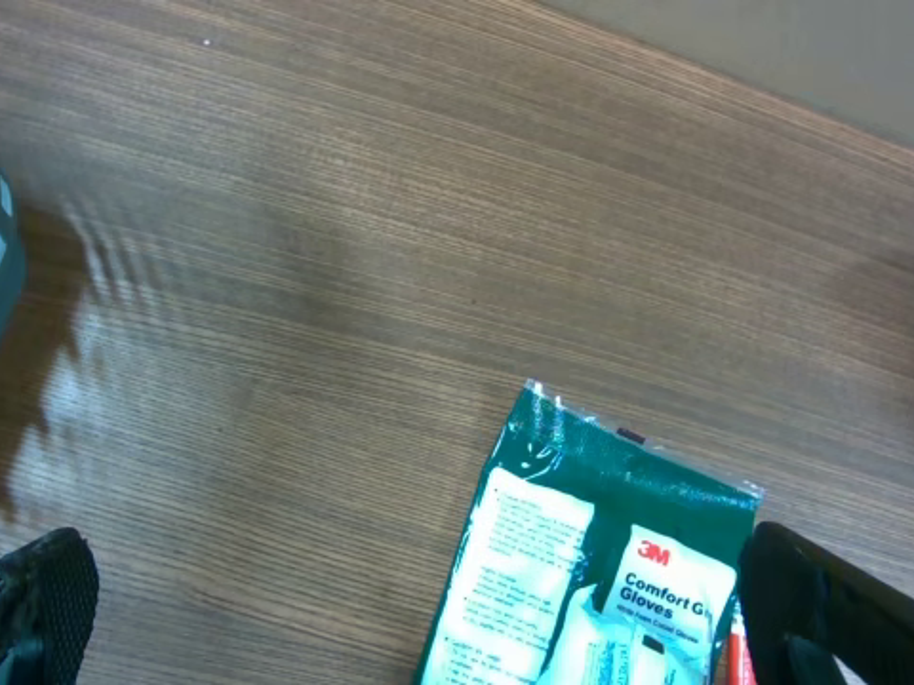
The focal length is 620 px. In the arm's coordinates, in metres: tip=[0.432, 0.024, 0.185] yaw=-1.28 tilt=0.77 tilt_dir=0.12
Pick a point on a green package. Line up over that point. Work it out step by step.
Green package: pixel (589, 592)
Where the gripper would land: (343, 544)
Offset right in the image ≈ 0.112 m
Offset up in the image ≈ -0.021 m
Image right, in the arm's axes = (cos(yaw), sin(yaw)) = (cos(-1.28), sin(-1.28)) = (0.287, -0.958)
Image up, in the arm's axes = (-sin(yaw), cos(yaw)) = (0.958, 0.287)
Move = offset right × image right + offset up × image up = 0.112 × (0.287, -0.958) + (-0.021) × (0.958, 0.287) = (0.012, -0.113) m
Target = tip + move = (0.432, 0.024) + (0.012, -0.113) = (0.444, -0.089) m
Distance to move = √(0.012² + (-0.113)²) = 0.114 m
Lined up before the move (within 0.02 m)? 0.114 ≥ 0.02, so no
